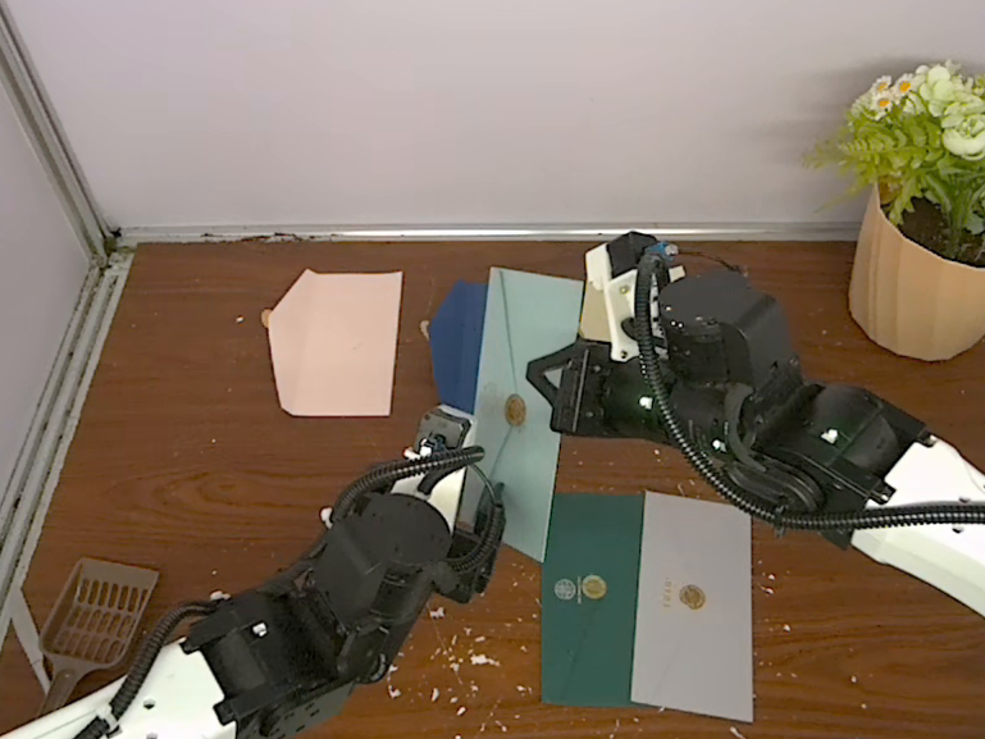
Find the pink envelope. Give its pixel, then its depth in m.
(334, 336), 1.129 m
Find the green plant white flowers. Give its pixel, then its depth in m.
(953, 145), 0.899 m
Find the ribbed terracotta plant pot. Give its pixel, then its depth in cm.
(917, 301), 100.9 cm
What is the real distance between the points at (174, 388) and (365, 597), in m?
0.625
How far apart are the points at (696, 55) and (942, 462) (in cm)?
65.4
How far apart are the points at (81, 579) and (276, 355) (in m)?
0.313
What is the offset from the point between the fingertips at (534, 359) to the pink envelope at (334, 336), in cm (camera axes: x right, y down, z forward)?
-22.3, -1.0, 39.9
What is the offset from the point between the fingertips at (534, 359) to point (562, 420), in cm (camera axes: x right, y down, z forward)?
1.5, 3.8, -9.3
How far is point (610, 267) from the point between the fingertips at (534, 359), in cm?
10.5
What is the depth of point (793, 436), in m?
0.531
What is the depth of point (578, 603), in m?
0.912
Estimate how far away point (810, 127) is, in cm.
112.3
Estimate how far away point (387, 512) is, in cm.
57.1
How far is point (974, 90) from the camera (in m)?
0.921
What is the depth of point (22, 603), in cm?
92.2
